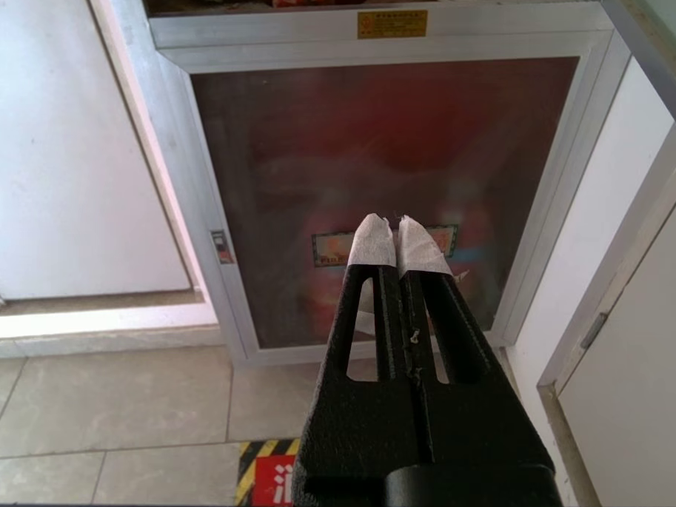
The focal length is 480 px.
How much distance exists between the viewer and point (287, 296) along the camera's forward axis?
102.2 cm

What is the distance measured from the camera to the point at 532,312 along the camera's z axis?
3.594 feet

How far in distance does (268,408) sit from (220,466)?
18.2cm

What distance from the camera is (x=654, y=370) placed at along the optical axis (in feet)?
2.359

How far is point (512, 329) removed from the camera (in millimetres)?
1172

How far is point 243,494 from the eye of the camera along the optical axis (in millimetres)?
1132

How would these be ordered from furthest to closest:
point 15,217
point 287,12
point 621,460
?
point 15,217
point 621,460
point 287,12

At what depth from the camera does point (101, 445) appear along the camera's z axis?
1.225 metres

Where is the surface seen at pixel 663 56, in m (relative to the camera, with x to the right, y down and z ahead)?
(0.300, -0.182, 0.430)

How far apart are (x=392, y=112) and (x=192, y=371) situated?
984 millimetres

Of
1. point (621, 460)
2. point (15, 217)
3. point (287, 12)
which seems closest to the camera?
point (287, 12)

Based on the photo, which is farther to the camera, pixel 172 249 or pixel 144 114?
pixel 172 249

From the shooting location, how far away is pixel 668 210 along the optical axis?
0.663m

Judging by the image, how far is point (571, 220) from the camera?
34.74 inches

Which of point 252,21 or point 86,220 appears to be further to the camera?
point 86,220

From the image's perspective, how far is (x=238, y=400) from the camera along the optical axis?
51.60 inches

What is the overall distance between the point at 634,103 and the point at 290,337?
819 mm

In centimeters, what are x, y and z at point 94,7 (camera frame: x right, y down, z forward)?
(-40.3, -40.6, 80.2)

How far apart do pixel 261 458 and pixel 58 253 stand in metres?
0.708

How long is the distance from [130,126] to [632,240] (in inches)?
36.58

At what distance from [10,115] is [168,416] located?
798mm

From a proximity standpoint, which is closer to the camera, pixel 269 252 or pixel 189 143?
pixel 189 143

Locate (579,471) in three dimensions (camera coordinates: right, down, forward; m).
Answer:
(0.498, 0.451, 0.970)
